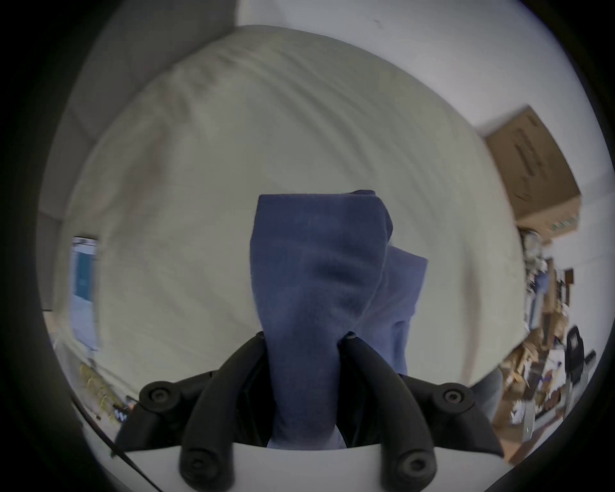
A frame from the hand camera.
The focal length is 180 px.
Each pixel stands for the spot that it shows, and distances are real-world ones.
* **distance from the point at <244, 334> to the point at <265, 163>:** 19 centimeters
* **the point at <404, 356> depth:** 19 centimeters
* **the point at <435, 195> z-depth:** 27 centimeters
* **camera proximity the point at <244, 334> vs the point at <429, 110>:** The point at <244, 334>
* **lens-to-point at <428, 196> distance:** 27 centimeters
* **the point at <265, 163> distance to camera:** 20 centimeters
